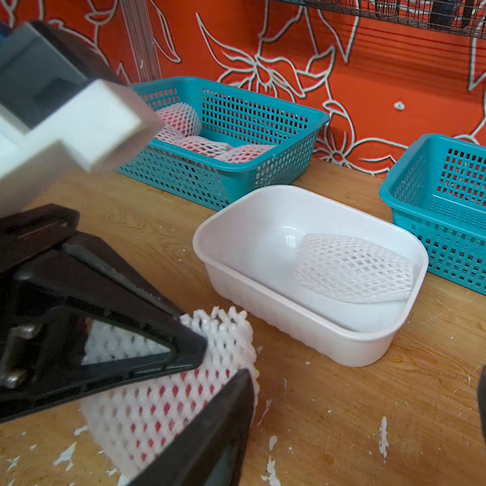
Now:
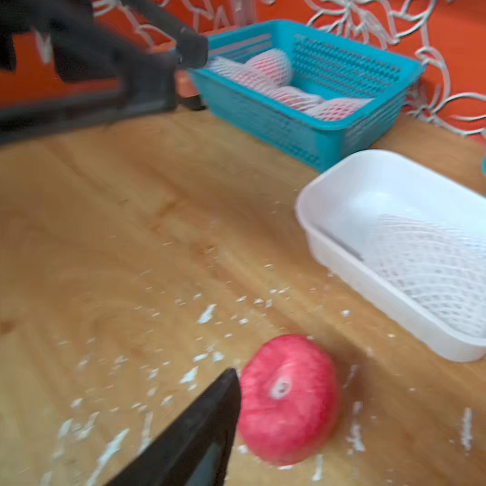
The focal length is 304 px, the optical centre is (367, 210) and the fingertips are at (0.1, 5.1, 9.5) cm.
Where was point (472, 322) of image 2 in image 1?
[369, 320]
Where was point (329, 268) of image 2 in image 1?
[231, 300]
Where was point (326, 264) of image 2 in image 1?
[228, 296]
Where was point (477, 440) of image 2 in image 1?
[392, 445]
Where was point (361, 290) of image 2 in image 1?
[265, 315]
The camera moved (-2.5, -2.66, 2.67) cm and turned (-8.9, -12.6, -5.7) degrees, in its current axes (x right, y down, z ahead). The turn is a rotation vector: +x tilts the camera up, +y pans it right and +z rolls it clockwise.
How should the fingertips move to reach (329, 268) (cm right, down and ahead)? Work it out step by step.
Match in image 1: (231, 300)
Lens distortion: small, but non-square pixels can throw off triangulation
Depth ≈ 34.6 cm
Right of the camera ≈ -4.4 cm
Down from the camera ≈ 6.2 cm
From the fingertips = (right, down, depth) - fingertips = (-4.4, 6.2, 34.6) - (0.1, 5.1, 9.5) = (-4.5, 1.1, 25.1) cm
If I closed now, would that point be between the fingertips? no
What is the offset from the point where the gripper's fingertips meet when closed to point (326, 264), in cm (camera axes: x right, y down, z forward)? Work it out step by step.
Match in image 1: (228, 296)
Lens distortion: small, but non-square pixels can throw off triangulation
Depth ≈ 34.0 cm
Right of the camera ≈ -4.6 cm
Down from the camera ≈ 5.6 cm
From the fingertips = (right, down, depth) - fingertips = (-4.6, 5.6, 34.0) - (0.1, 5.1, 9.5) = (-4.7, 0.5, 24.5) cm
If I closed now, would that point be between the fingertips? no
